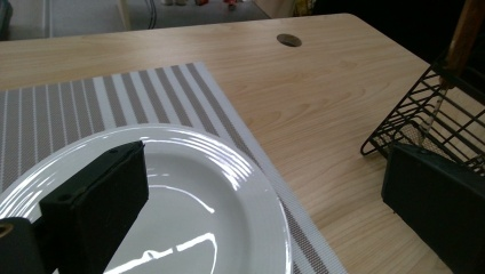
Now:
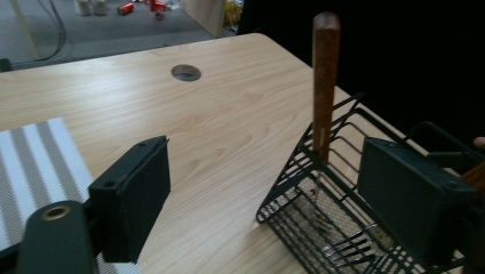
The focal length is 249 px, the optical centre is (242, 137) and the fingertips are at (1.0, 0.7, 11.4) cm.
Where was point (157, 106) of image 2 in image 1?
[270, 62]
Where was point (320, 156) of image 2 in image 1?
[458, 73]
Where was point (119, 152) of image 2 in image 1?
[246, 89]
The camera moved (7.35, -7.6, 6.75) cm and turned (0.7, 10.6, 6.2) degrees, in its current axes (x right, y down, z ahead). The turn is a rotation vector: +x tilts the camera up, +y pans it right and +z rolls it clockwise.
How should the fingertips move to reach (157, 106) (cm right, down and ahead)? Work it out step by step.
Same point in image 1: (270, 62)
Lens distortion: small
Corrected for the turn = (270, 62) rotated by (-0.7, -10.6, -6.2) degrees = (216, 65)
Parallax in x = 216 − 157 = 59 px
Pixels from centre = 216 − 242 = -26 px
Depth = (focal length × move right − pixels from centre × move ahead) ÷ parallax = (249 × 7.35 − (-26) × 6.75) ÷ 59 = (1830.15 − (-175.5)) ÷ 59 = 2005.65 ÷ 59 = 34.0 cm
Right of the camera = (x − centre x) × depth ÷ focal length = (157 − 242) × 34.0 ÷ 249 = -11.6 cm
Down from the camera = (y − centre y) × depth ÷ focal length = (106 − 137) × 34.0 ÷ 249 = -4.2 cm
From the fingertips = (right, down, depth) − fingertips = (-11.6, -4.2, 34.0) − (1.0, 0.7, 11.4) = (-12.6, -4.9, 22.6) cm
Would the fingertips close on that exact spot? no
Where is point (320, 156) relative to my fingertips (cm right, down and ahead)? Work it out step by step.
Same point in image 1: (458, 73)
Lens distortion: small
Corrected for the turn = (458, 73) rotated by (-0.7, -10.6, -6.2) degrees = (381, 66)
Parallax in y = 66 − 156 = -90 px
Pixels from centre = 66 − 137 = -71 px
Depth = (focal length × move down − pixels from centre × move ahead) ÷ parallax = (249 × (-7.6) − (-71) × 6.75) ÷ (-90) = (-1892.4 − (-479.25)) ÷ (-90) = -1413.15 ÷ (-90) = 15.7 cm
Right of the camera = (x − centre x) × depth ÷ focal length = (320 − 242) × 15.7 ÷ 249 = 4.9 cm
Down from the camera = (y − centre y) × depth ÷ focal length = (156 − 137) × 15.7 ÷ 249 = 1.2 cm
From the fingertips = (right, down, depth) − fingertips = (4.9, 1.2, 15.7) − (1.0, 0.7, 11.4) = (3.9, 0.5, 4.3) cm
Would the fingertips close on that exact spot? no
